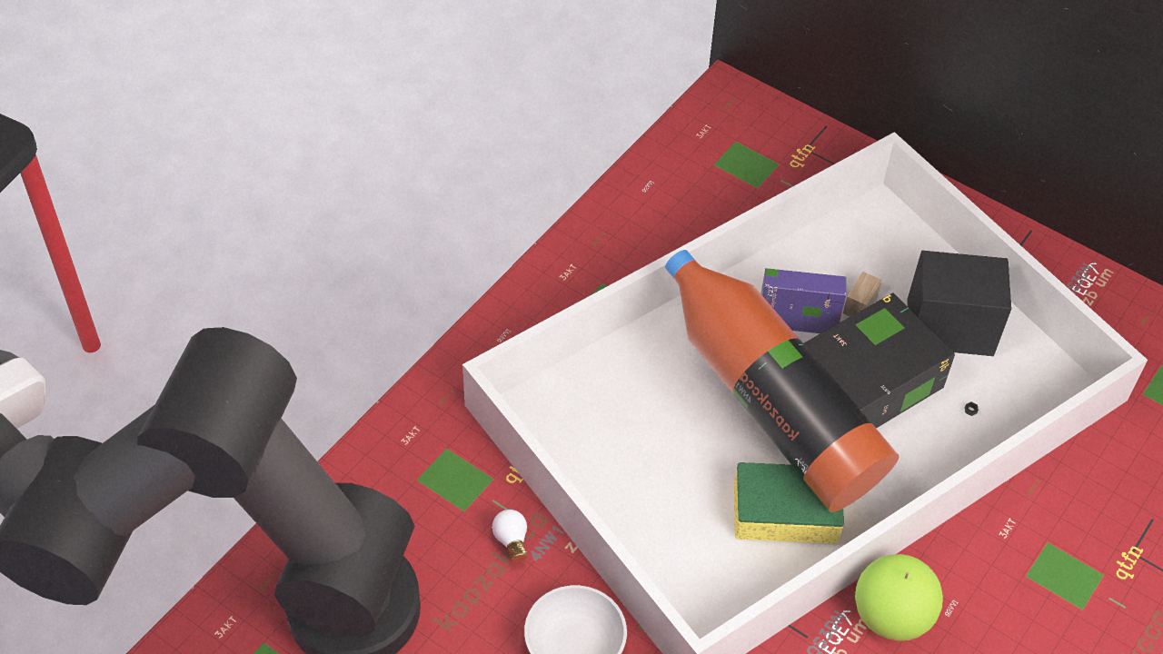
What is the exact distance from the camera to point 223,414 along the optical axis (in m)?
1.353

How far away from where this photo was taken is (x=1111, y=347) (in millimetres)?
1773

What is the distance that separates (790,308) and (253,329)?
3.570 ft

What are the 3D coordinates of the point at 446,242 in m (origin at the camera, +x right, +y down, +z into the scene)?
(-0.222, -0.140, 2.731)

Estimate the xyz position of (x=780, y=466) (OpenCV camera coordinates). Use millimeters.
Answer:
(204, 142, 1696)

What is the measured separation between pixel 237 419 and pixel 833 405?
59.5 cm

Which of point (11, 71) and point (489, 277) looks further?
point (11, 71)

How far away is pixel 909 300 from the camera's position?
1.864 m

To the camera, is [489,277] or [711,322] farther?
[489,277]

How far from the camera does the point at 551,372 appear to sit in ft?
5.937

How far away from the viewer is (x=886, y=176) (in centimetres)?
198.1

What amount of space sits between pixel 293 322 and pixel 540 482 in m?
1.034

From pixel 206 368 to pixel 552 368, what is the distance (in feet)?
1.708

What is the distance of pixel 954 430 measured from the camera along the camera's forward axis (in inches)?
69.97

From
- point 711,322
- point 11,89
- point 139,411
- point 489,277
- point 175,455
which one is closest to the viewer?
point 175,455

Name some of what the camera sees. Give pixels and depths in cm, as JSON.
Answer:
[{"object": "block", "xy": [862, 293], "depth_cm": 184.8}, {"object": "bottle", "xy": [781, 384], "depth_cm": 164.3}]

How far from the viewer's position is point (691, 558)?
1.674 m

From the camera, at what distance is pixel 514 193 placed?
280.1 cm
